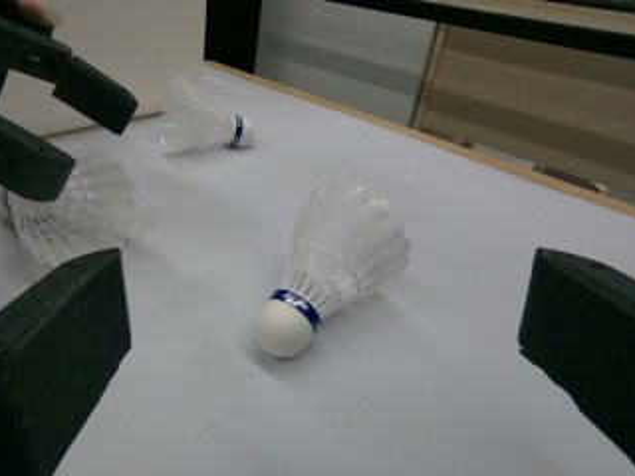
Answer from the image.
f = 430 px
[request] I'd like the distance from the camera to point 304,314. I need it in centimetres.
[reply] 18.1 centimetres or so.
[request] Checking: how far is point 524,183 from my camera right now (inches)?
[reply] Approximately 15.9 inches.
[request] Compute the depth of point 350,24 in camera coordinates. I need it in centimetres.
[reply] About 152.9 centimetres.
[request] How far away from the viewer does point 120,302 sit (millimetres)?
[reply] Approximately 82 millimetres.
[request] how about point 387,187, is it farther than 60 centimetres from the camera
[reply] No
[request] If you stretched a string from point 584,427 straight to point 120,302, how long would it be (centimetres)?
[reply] I get 19.1 centimetres.
